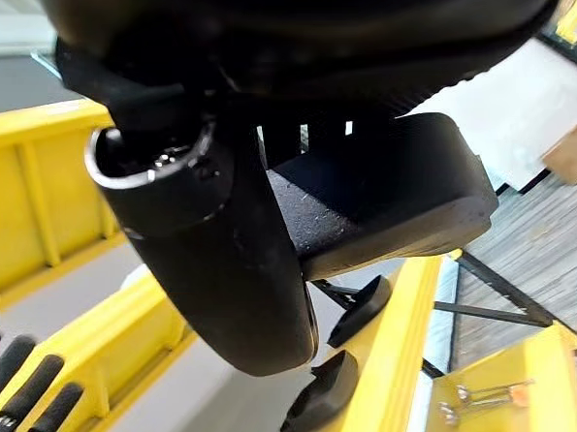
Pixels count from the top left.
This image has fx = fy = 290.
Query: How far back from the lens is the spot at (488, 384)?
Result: Approximately 815 mm.
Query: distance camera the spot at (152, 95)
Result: Approximately 67 mm.
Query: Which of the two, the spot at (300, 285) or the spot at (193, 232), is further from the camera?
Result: The spot at (300, 285).
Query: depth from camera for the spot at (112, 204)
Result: Approximately 72 mm.
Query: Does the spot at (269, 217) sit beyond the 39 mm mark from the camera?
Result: Yep.
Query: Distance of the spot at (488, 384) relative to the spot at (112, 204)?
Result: Approximately 1086 mm.
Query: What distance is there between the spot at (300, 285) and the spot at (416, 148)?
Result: Approximately 58 mm.
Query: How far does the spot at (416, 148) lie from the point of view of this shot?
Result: Approximately 93 mm.
